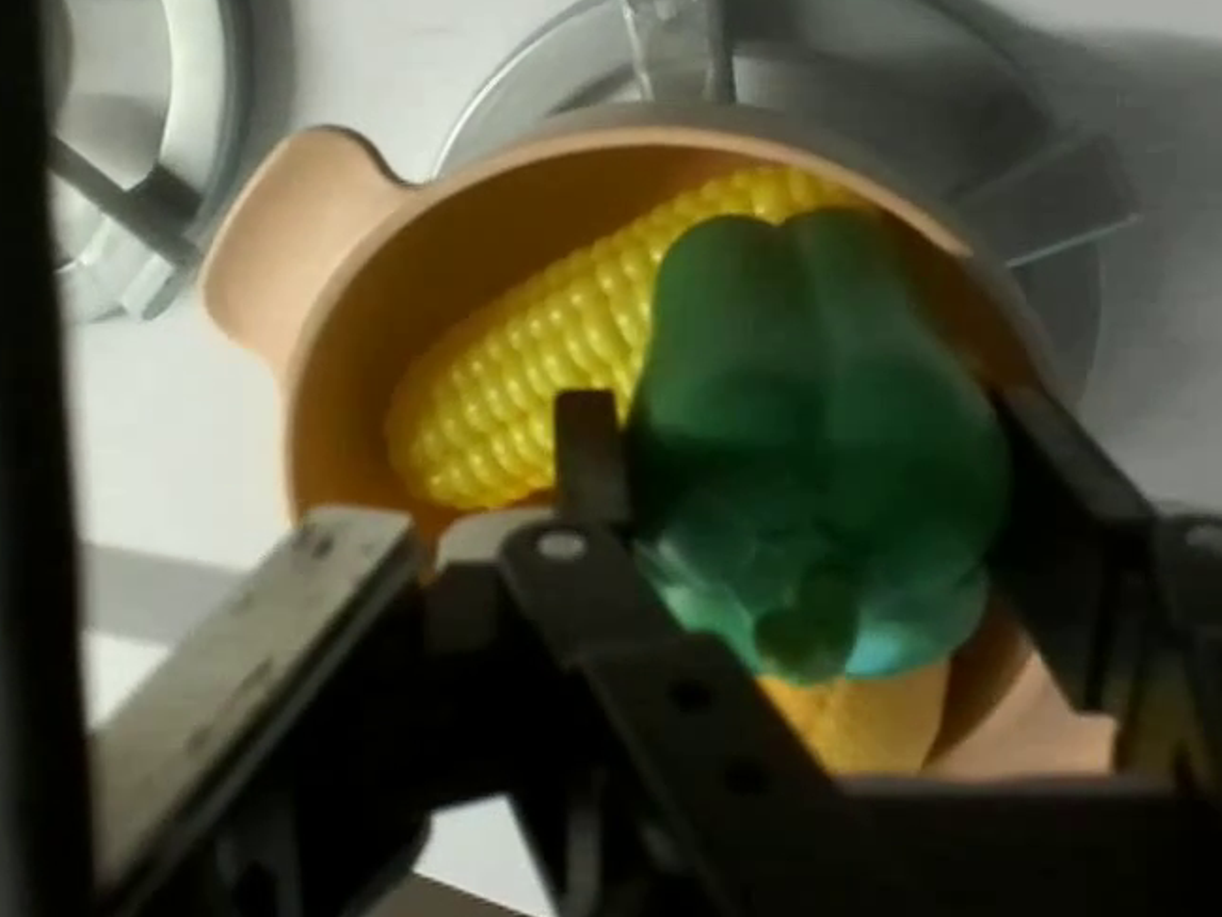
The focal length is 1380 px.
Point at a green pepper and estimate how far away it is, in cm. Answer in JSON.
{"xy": [812, 430], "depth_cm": 15.0}
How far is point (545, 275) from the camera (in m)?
0.227
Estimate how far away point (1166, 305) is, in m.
0.259
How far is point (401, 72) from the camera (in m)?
0.271
